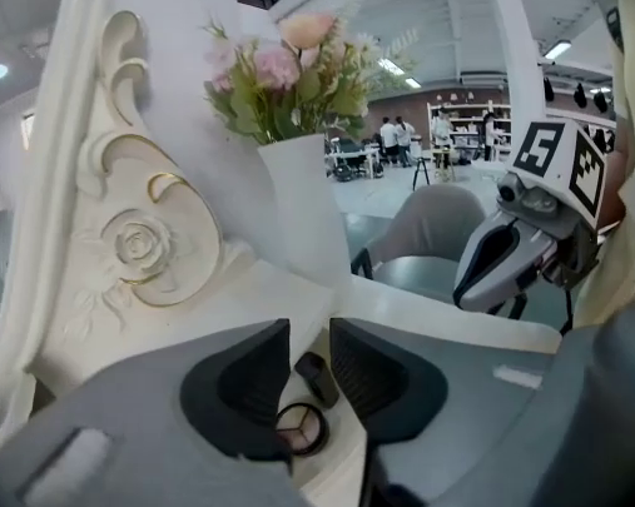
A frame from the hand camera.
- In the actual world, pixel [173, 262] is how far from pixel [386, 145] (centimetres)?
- About 542.8 cm apart.
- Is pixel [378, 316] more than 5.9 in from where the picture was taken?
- yes
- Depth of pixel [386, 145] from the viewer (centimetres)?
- The camera is 436.1 cm from pixel [386, 145].
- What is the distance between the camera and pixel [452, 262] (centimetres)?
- The camera is 64.4 cm from pixel [452, 262].
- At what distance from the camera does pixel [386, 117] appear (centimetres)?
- It's 414.1 cm away.
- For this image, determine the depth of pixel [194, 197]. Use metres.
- Looks like 0.168 m.
